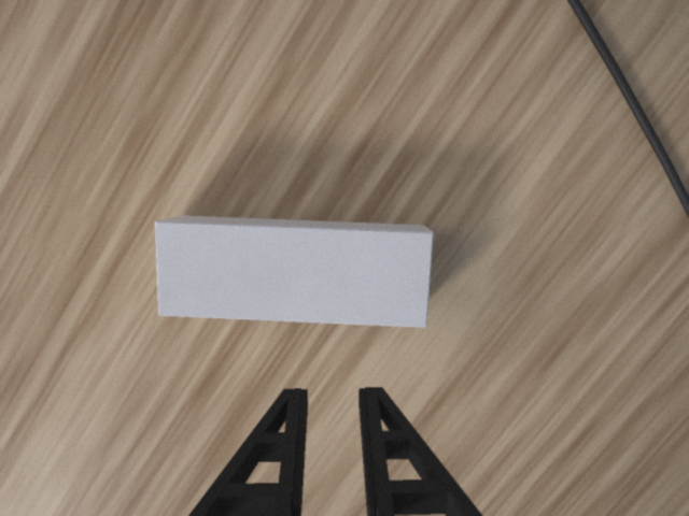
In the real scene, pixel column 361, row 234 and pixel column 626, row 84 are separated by 125 mm, point to point.
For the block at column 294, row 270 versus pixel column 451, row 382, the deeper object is pixel column 451, row 382.
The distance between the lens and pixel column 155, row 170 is 198 mm.
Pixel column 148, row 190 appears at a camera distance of 200 mm.
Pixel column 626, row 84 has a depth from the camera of 183 mm.
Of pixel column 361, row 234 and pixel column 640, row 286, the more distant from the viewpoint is pixel column 640, row 286.
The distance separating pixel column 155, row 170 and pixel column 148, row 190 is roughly 10 mm.
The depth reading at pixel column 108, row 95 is 193 mm.
